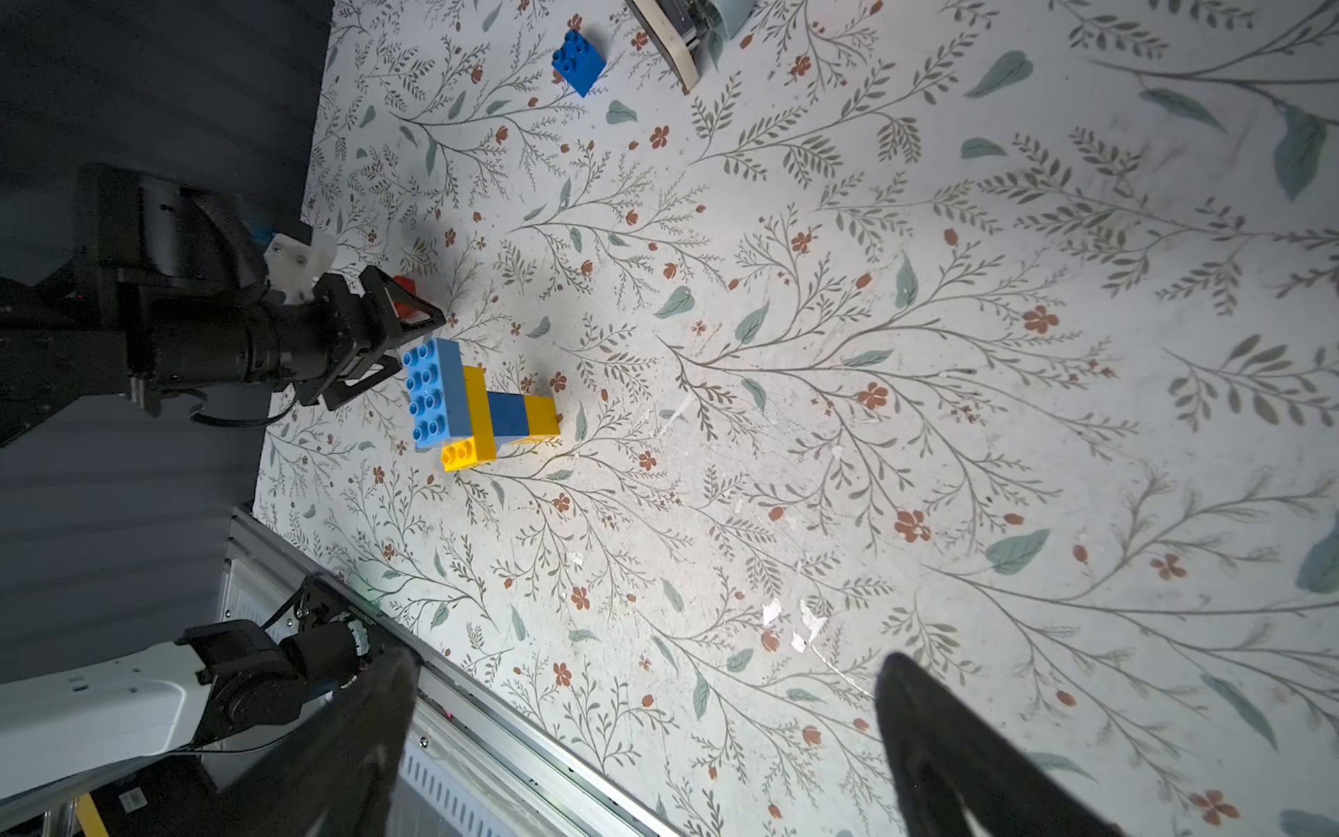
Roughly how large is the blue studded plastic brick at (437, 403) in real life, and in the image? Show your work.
True span ≈ 6.2 cm
Edges: (428, 342), (443, 443)
Span in the image = √((443 − 428)² + (443 − 342)²) = 102 px
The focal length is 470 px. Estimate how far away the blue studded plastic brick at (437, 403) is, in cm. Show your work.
Depth = focal length × true span / span in the image = 470 × 6.2 / 102 = 28.6 cm
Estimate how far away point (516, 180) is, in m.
0.435
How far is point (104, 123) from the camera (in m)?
0.462
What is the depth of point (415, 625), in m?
0.472
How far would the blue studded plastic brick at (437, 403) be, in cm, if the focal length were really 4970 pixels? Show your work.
Depth = focal length × true span / span in the image = 4970 × 6.2 / 102 = 302.1 cm
